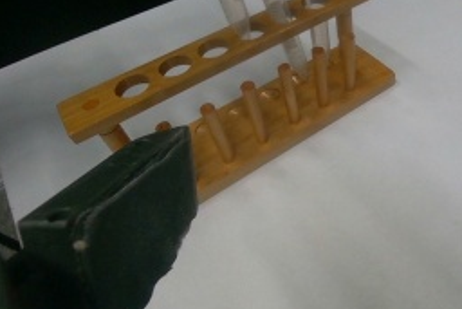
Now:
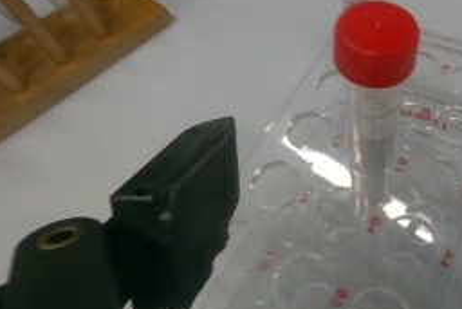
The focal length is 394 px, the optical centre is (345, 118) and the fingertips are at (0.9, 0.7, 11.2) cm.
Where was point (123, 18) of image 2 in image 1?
[363, 76]
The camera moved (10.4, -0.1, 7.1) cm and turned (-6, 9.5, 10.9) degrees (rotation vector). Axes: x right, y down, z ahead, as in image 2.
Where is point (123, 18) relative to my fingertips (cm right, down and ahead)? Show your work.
Match in image 1: (363, 76)
Lens distortion: small
With the camera's turn undone = (363, 76) rotated by (6, -9.5, -10.9) degrees = (285, 37)
Shift in x = 285 − 123 = 162 px
Pixels from centre = 285 − 345 = -60 px
Depth = (focal length × move right − pixels from centre × move ahead) / shift = (394 × 10.4 − (-60) × 7.1) / 162 = (4097.6 − (-426)) / 162 = 4523.6 / 162 = 27.9 cm
Right of the camera ≈ -15.8 cm
Down from the camera ≈ -7.2 cm
Offset = (right, down, depth) − fingertips = (-15.8, -7.2, 27.9) − (0.9, 0.7, 11.2) = (-16.7, -7.9, 16.7) cm
If I closed now, would that point be between the fingertips? no
